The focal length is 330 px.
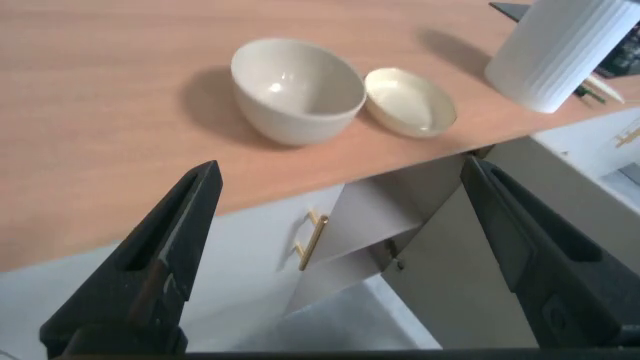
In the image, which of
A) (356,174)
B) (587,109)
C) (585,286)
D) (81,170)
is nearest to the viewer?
(585,286)

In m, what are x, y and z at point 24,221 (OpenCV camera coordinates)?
(-0.201, 0.025, 0.217)

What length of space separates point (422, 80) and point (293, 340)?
2.642 ft

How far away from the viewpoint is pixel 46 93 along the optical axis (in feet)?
1.00

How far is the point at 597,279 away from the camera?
0.07 m

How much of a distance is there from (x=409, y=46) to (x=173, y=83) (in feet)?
1.58

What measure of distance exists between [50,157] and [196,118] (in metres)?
0.13

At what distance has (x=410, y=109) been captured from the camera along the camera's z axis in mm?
469

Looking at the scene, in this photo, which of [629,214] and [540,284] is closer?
[540,284]

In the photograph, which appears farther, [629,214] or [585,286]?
[629,214]

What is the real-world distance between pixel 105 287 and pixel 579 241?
0.381 feet

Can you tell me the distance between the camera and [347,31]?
0.62 m

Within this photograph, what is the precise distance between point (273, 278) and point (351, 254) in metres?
0.50

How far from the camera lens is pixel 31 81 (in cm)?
30.9

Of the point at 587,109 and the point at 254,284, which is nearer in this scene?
the point at 254,284

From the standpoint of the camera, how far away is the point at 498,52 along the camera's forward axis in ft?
1.99

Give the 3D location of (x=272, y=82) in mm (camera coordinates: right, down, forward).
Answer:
(-57, -123, 391)

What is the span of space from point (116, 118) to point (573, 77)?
0.66 m

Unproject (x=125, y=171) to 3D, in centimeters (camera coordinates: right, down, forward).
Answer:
(-16.1, -1.1, 26.7)

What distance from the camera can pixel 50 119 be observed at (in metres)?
0.28

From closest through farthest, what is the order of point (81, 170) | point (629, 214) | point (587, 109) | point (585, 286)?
point (585, 286) < point (81, 170) < point (629, 214) < point (587, 109)

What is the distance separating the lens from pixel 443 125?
450mm

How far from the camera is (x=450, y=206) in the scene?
736mm
